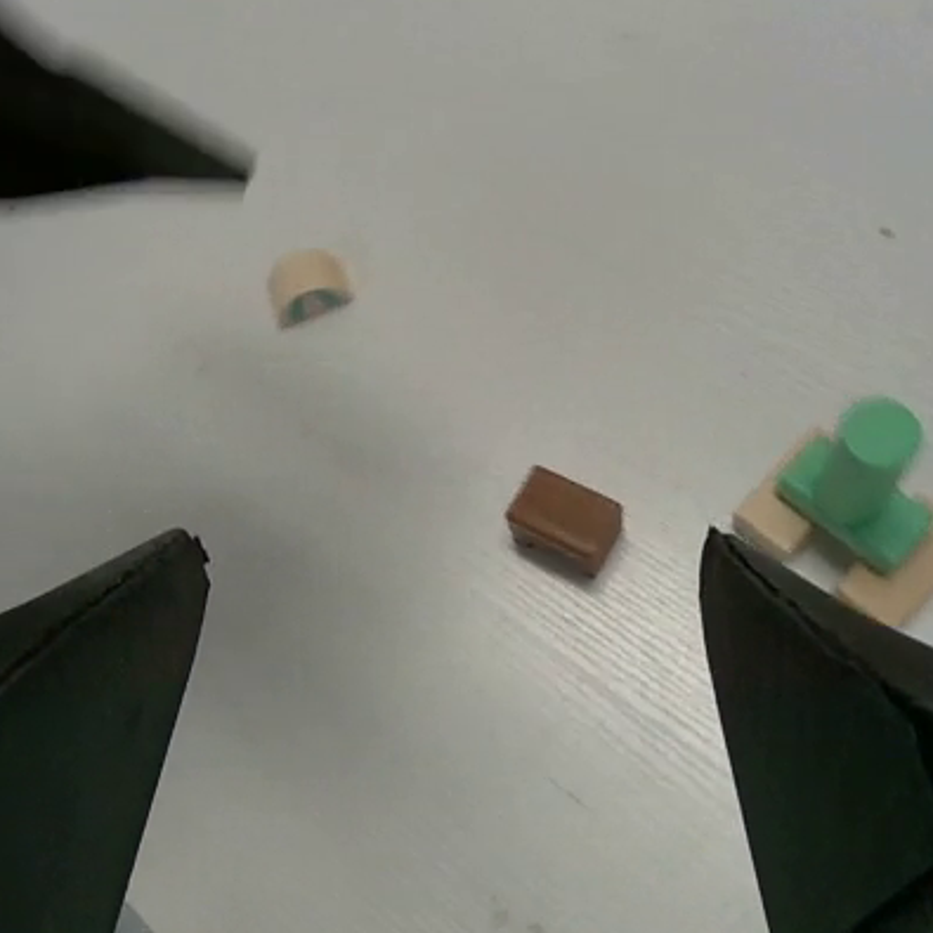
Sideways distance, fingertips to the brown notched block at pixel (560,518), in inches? 1.4 in to the right
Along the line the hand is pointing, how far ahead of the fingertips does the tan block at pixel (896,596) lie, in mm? 116 mm
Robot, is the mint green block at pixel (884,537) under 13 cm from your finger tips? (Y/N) N
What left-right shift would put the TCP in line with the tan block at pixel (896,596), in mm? 175 mm to the right
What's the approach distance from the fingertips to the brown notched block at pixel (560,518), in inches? 6.0 in
